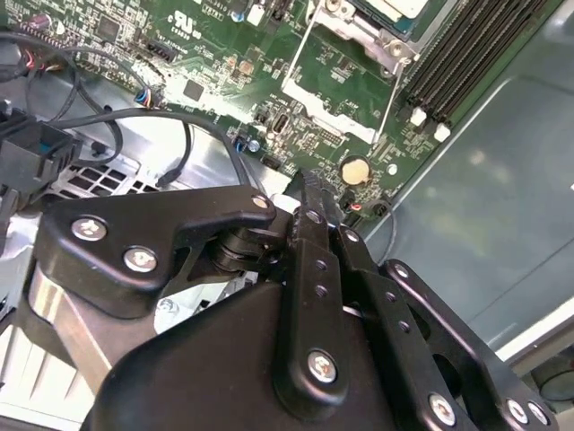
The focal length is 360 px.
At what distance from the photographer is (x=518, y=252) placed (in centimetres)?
16.0

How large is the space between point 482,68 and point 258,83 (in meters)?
0.14

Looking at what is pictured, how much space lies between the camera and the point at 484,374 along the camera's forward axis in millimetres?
88

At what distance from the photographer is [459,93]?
226 mm

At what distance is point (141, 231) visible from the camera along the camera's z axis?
76 mm

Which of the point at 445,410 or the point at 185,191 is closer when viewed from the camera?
the point at 445,410

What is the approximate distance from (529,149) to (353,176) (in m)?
0.11

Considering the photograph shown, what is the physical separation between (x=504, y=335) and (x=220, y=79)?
8.04 inches

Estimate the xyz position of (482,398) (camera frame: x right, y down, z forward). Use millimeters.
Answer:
(47, 44, 84)

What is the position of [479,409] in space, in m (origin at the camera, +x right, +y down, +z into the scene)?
(0.046, 0.046, 0.083)

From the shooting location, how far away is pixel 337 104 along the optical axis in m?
0.23

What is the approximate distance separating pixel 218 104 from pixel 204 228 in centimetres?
16.2

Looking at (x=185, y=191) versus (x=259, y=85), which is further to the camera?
(x=259, y=85)

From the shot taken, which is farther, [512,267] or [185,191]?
[512,267]

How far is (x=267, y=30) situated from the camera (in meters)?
0.19

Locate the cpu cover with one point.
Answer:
(332,114)

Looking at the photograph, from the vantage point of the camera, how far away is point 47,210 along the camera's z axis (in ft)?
0.22

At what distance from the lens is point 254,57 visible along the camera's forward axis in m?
0.22
